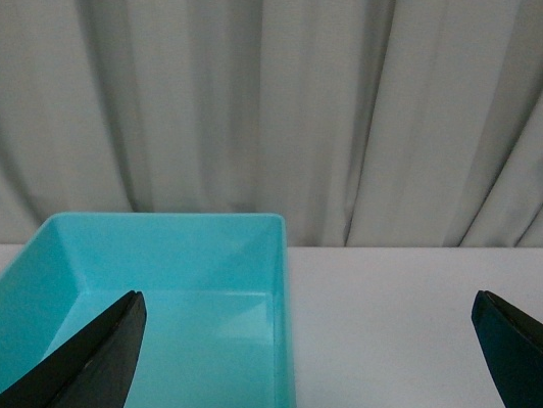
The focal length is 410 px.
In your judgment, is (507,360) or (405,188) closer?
(507,360)

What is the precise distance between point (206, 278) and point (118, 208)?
0.465 feet

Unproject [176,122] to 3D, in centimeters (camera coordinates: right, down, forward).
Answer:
(-10.2, -8.7, 43.4)

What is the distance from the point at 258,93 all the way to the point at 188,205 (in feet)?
0.51

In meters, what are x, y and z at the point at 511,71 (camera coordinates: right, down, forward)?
(0.252, -0.139, 0.429)

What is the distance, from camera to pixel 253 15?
0.41m

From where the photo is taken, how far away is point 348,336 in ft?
1.38

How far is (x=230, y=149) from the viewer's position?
47.8cm

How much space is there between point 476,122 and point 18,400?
47.5 centimetres

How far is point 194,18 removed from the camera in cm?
38.6

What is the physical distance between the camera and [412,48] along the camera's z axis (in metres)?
0.40

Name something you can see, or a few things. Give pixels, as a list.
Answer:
- teal bin (186,253)

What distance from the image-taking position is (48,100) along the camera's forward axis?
1.362ft

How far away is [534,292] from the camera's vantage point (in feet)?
1.59

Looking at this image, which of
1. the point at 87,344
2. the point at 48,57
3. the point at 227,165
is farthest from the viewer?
the point at 227,165

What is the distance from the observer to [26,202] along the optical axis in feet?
1.64

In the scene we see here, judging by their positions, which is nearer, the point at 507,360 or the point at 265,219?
the point at 507,360

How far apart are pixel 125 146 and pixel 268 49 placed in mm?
198
